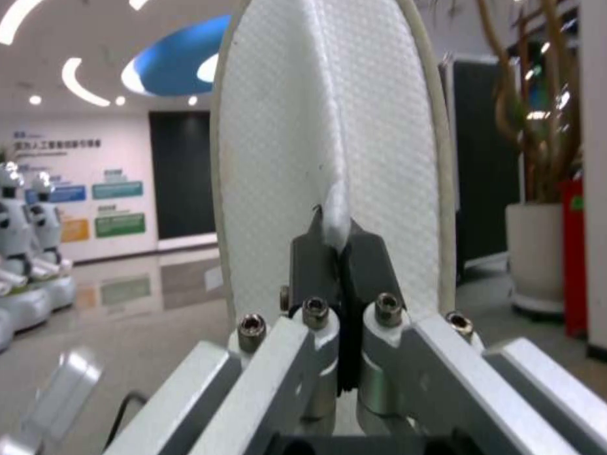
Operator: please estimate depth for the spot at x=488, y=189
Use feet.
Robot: 8.0
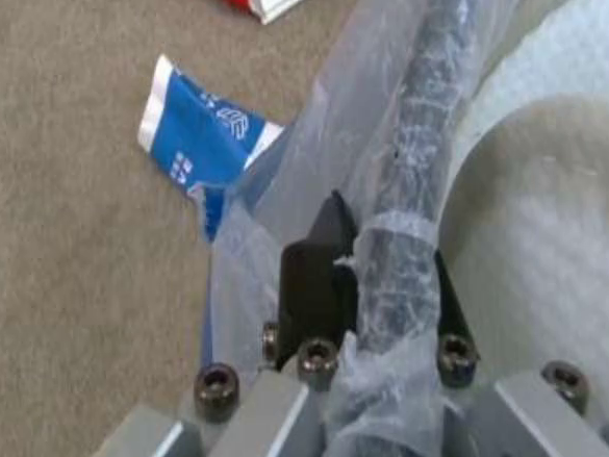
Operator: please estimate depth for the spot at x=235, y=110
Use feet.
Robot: 1.4
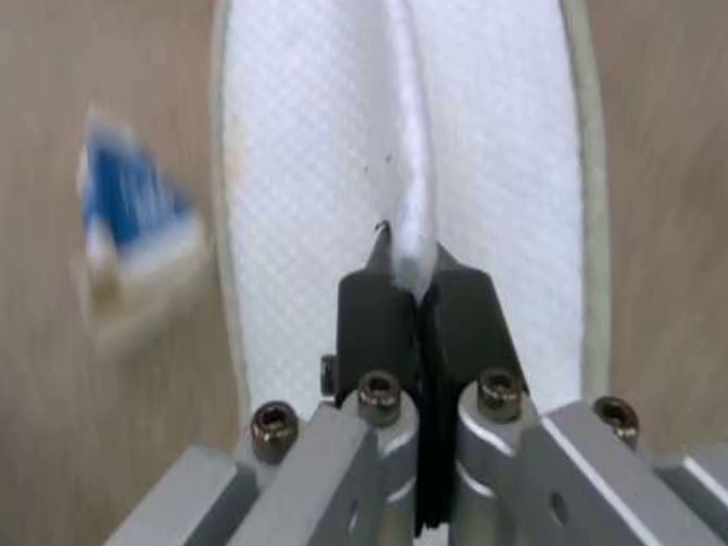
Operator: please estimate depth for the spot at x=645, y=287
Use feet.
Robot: 0.8
